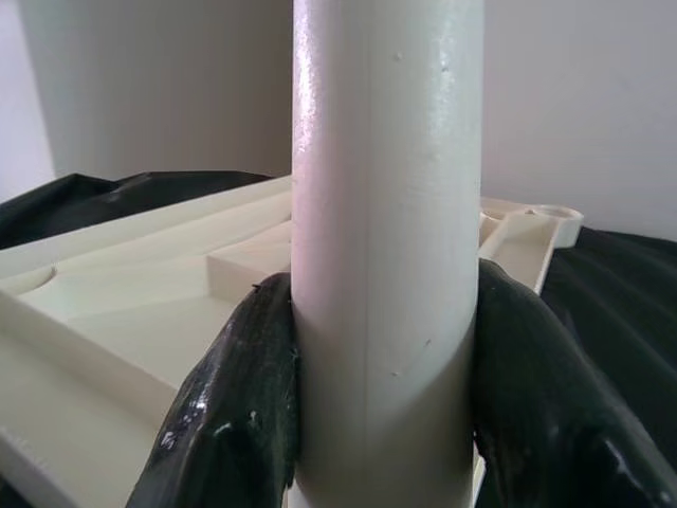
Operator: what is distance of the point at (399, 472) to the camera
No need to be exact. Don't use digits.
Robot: Seven centimetres
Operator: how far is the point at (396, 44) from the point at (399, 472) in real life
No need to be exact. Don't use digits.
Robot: Seven centimetres
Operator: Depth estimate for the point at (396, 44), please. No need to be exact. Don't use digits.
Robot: Six centimetres
